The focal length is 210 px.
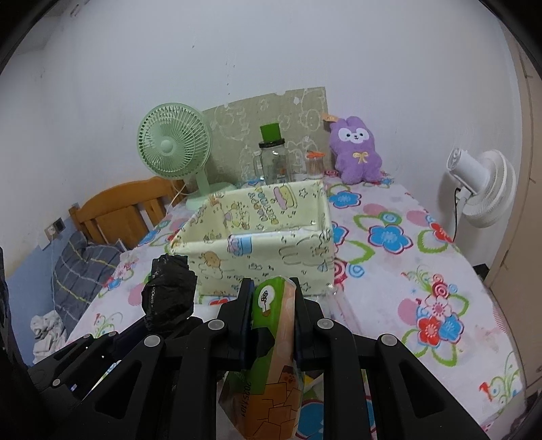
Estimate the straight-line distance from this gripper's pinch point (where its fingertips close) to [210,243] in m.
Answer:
0.118

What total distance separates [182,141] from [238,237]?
14.50 inches

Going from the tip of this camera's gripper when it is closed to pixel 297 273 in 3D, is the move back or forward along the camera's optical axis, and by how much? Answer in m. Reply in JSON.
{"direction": "forward", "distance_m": 0.101}

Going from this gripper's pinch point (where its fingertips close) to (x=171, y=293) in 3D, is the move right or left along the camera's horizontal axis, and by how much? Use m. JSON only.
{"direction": "left", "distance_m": 0.067}

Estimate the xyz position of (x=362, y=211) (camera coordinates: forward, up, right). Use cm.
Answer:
(40.0, 4.3, 19.3)

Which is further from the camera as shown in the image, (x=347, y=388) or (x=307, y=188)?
(x=307, y=188)

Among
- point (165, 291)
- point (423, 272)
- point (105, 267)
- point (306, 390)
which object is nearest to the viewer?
point (165, 291)

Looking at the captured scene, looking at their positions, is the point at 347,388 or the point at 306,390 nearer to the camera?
the point at 347,388

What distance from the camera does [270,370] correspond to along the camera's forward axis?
0.214 ft

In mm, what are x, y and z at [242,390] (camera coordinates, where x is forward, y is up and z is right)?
(66, -64, -11)

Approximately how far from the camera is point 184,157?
47.1 cm

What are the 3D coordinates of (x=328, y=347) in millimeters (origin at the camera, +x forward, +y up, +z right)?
(66, -43, 22)

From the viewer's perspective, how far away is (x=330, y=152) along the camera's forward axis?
0.628m

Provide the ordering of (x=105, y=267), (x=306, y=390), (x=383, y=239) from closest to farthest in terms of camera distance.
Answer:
1. (x=306, y=390)
2. (x=383, y=239)
3. (x=105, y=267)

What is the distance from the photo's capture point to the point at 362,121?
21.79 inches

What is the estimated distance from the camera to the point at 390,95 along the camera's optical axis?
484 millimetres

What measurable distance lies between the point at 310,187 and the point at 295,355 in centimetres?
28.6

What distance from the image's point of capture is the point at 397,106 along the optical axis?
498 mm

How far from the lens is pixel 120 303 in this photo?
304mm

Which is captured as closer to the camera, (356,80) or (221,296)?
(221,296)

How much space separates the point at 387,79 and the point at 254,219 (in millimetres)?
625

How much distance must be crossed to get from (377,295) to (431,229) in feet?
0.641

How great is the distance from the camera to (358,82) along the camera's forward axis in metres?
0.483

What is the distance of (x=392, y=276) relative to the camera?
0.245 m

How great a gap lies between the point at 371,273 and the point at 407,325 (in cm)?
9.3

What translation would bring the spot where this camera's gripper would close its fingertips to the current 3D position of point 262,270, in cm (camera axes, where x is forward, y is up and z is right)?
(10.6, -0.8, -0.9)

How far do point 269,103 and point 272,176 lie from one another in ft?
0.832
